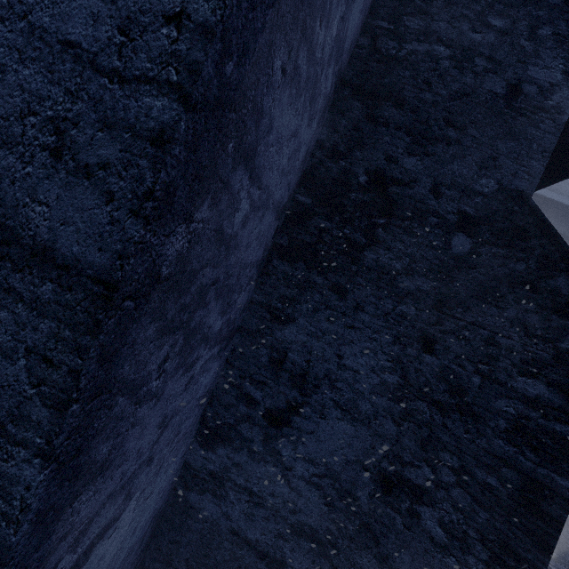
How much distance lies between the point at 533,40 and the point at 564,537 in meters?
14.9

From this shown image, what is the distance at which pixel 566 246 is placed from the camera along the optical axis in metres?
2.55

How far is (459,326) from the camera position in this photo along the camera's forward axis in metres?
2.96

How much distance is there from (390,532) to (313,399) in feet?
4.75

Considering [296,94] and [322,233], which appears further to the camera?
[322,233]

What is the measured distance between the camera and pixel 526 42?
310 cm

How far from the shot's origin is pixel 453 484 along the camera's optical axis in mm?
2664

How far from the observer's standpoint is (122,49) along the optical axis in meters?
0.92

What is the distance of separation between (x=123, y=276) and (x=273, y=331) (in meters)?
2.49

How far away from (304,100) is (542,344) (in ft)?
9.42

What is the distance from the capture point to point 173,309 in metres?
1.40

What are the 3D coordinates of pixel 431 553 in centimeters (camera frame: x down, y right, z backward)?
(249, 136, -263)

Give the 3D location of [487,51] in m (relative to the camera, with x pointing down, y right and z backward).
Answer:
(-2.57, 2.24, -3.14)

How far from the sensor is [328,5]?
1.81m

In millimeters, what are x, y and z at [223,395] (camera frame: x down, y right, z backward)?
(1308, -720, -3361)

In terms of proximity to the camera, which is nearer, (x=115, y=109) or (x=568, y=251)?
(x=115, y=109)

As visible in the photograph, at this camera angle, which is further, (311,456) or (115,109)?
(311,456)

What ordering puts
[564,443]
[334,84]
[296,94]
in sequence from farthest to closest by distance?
[334,84] > [564,443] > [296,94]

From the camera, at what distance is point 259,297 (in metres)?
3.34

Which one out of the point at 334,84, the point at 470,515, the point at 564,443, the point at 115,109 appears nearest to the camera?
the point at 115,109

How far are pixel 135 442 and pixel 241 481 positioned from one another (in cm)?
223

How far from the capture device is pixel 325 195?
10.8ft

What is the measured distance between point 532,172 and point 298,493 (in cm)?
441
